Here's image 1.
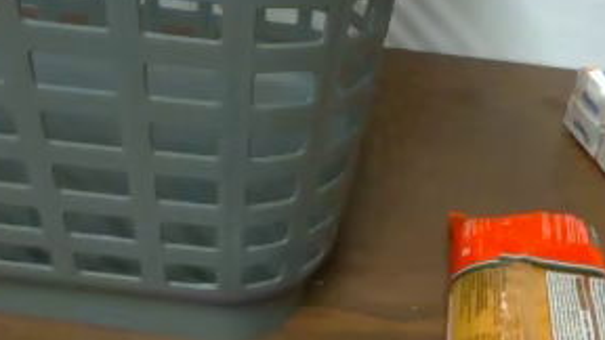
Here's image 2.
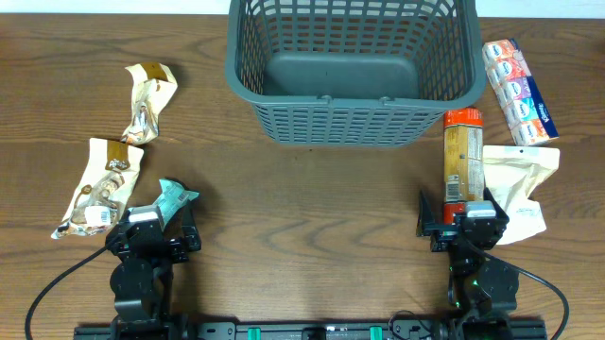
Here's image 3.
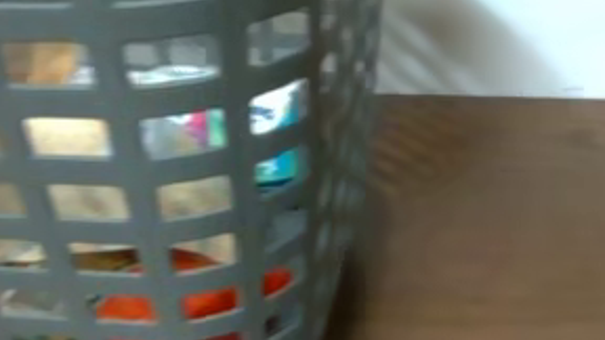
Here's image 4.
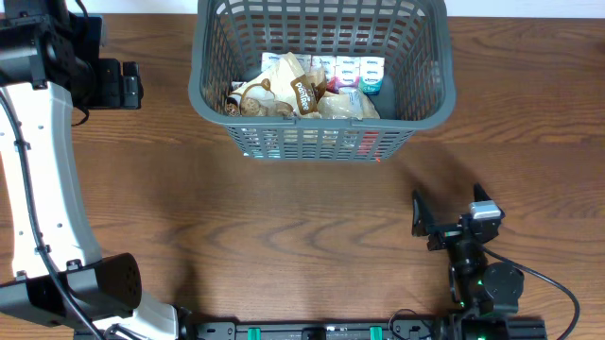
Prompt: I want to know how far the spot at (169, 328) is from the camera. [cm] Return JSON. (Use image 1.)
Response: {"answer_cm": 31.7}

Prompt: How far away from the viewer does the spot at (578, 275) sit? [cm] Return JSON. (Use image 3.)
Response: {"answer_cm": 37.9}

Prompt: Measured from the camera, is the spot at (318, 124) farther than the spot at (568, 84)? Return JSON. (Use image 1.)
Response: {"answer": false}

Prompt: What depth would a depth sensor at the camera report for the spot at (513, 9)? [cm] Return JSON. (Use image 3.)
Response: {"answer_cm": 56.3}

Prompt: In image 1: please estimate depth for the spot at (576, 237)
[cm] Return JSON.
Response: {"answer_cm": 33.5}

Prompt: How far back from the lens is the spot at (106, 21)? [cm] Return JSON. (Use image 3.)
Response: {"answer_cm": 17.5}

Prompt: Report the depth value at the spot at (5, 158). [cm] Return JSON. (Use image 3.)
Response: {"answer_cm": 20.5}

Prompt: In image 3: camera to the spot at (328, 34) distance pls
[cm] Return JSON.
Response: {"answer_cm": 22.4}

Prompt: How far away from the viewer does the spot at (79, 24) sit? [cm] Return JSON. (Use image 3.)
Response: {"answer_cm": 17.6}

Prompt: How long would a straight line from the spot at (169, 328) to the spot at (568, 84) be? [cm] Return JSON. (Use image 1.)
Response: {"answer_cm": 42.3}

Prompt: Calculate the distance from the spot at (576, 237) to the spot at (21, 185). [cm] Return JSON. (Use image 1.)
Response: {"answer_cm": 25.5}

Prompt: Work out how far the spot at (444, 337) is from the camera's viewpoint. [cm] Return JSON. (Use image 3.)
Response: {"answer_cm": 34.7}

